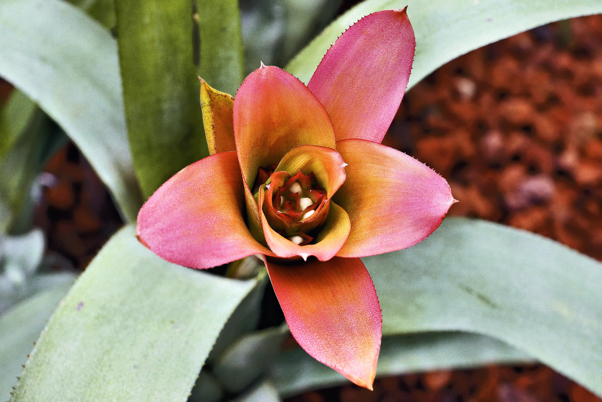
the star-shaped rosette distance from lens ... 36.5 centimetres
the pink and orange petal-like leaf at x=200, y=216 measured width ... 4.9 centimetres
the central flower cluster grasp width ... 4.4 centimetres
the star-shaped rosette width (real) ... 16.1 centimetres
